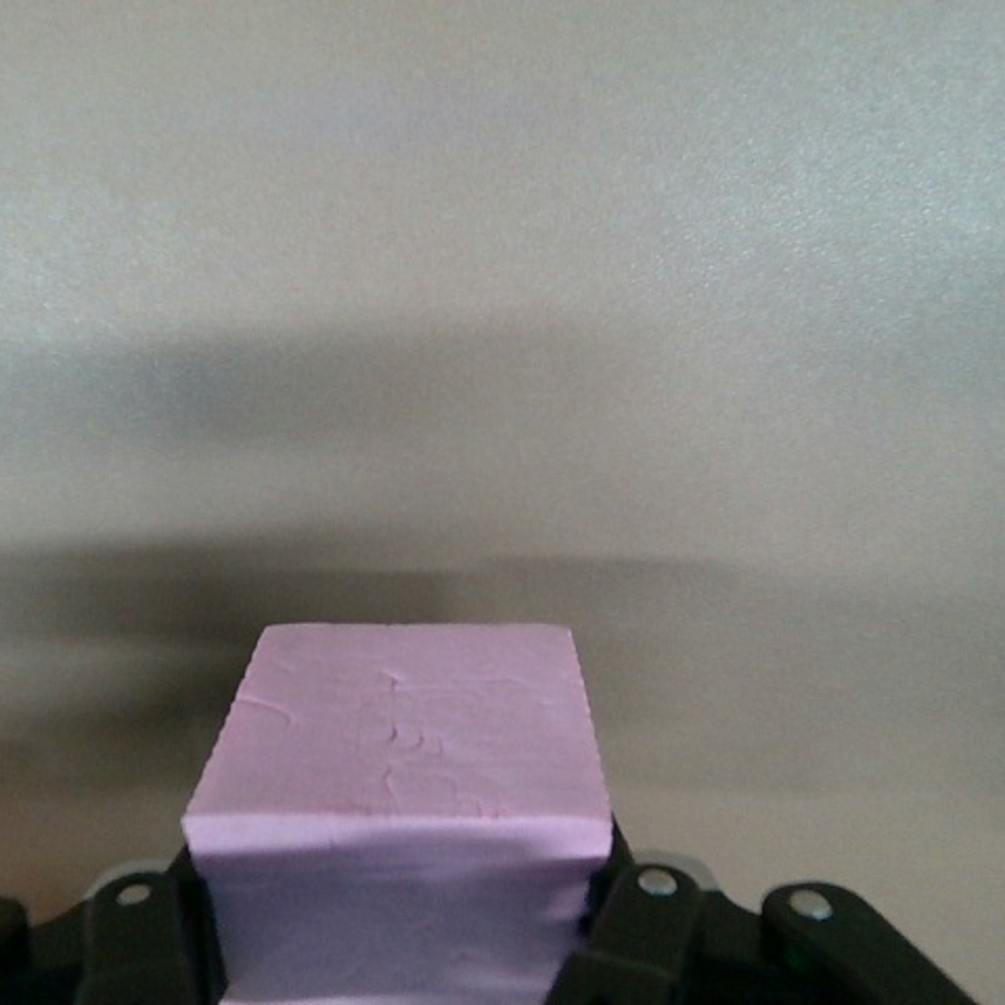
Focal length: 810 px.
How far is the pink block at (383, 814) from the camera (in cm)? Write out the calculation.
Physical size ≈ 6.1 cm
Edge pixels: (187, 814), (610, 814)
Size in pixels = 610 − 187 = 423 px
Depth = focal length × physical size ÷ size in pixels = 810 × 6.1 ÷ 423 = 11.7 cm
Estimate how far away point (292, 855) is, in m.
0.116
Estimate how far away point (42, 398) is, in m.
0.228
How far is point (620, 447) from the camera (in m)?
0.214
